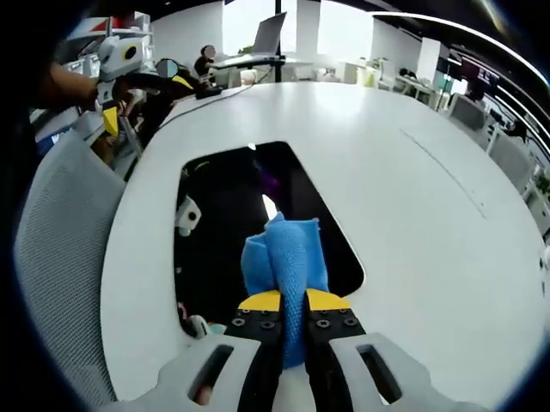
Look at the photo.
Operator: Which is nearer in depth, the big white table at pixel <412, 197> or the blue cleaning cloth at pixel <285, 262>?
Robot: The blue cleaning cloth.
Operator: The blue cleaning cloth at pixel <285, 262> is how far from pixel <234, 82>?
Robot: 230.8 cm.
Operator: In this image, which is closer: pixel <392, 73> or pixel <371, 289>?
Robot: Pixel <371, 289>.
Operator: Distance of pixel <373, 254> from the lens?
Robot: 15.1 cm.
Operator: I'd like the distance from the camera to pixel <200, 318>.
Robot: 11.0 cm.
